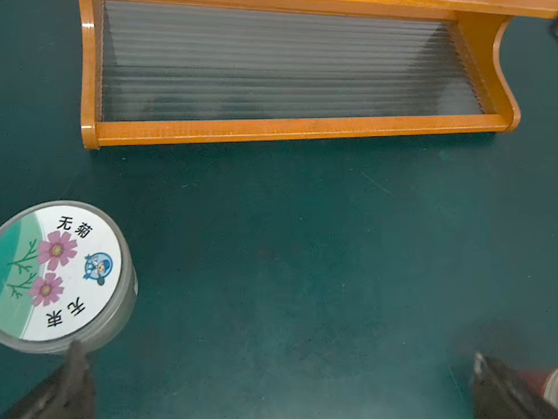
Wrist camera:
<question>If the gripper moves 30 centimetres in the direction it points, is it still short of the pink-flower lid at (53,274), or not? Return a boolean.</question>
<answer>False</answer>
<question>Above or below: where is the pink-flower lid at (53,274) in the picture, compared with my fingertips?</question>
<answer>Above</answer>
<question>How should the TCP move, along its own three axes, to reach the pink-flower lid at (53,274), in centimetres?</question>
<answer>left 13.7, down 7.0, forward 11.2</answer>
